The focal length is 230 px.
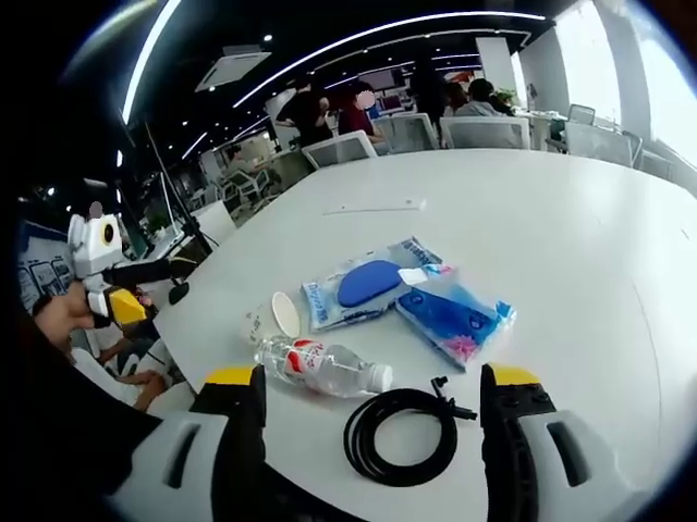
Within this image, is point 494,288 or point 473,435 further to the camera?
point 494,288

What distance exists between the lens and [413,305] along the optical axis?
1.018 feet

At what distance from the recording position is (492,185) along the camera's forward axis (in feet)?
1.91

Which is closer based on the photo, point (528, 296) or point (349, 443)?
point (349, 443)

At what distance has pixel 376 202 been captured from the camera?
2.173 ft

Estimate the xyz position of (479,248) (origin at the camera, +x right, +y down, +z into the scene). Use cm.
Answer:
(20.9, -3.2, 38.7)

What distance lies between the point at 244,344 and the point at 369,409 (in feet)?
0.88

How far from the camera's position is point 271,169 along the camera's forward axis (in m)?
3.83

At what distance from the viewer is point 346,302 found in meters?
0.36

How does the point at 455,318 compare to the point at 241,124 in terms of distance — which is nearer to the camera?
the point at 455,318

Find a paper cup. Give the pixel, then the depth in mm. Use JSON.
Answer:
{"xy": [272, 319], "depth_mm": 306}

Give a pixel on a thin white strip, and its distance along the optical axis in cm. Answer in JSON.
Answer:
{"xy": [374, 207], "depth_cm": 64.1}

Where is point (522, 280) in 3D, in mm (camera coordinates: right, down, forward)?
(244, 22, 301)

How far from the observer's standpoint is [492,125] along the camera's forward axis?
2.703 feet

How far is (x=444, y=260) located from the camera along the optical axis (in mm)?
389

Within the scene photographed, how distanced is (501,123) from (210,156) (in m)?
5.83

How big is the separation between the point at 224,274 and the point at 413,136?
146.7cm

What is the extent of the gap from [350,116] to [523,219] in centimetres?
235.5

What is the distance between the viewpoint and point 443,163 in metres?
0.84
